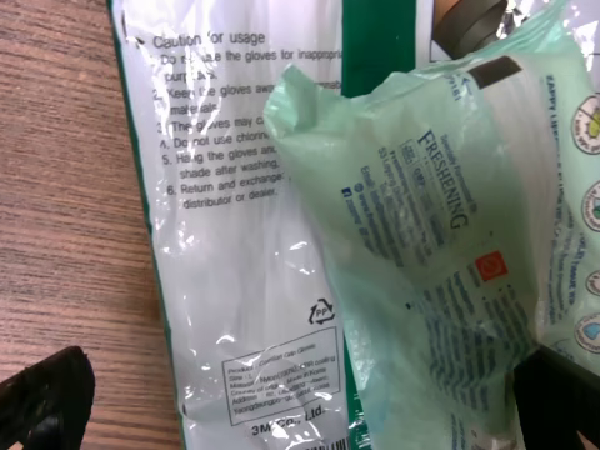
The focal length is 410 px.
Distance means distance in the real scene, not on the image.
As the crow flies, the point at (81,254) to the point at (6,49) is 5.3 cm.
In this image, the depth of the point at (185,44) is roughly 8.7 cm.
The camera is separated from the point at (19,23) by 9.5 cm.
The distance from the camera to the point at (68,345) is 11.8 cm.
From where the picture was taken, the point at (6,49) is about 9.6 cm away.
